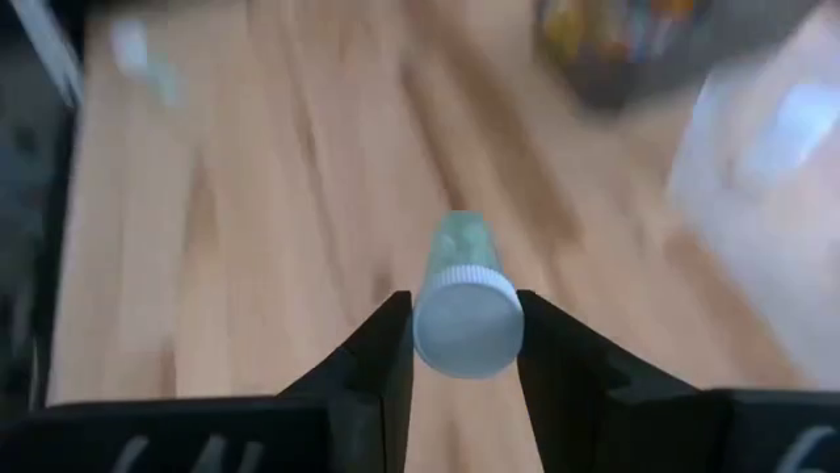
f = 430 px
Input: Is the white cap at pixel (x=467, y=326) more than 2.1 inches wide, edge to edge?
Output: No
